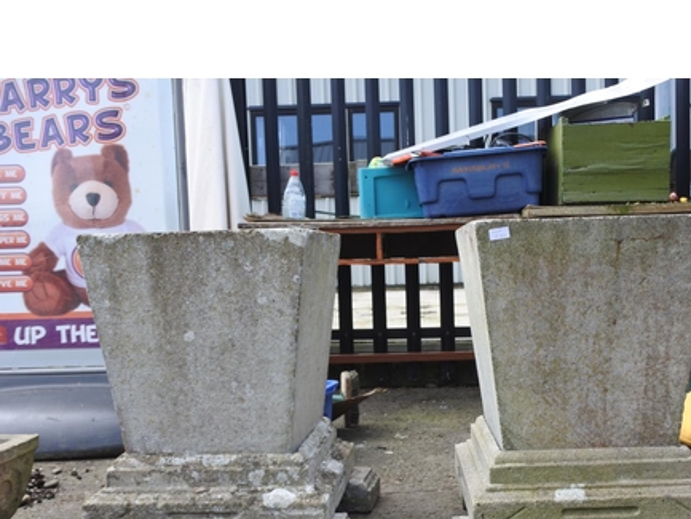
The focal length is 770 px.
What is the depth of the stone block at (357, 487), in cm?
325.2
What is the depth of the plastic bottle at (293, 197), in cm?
541.0
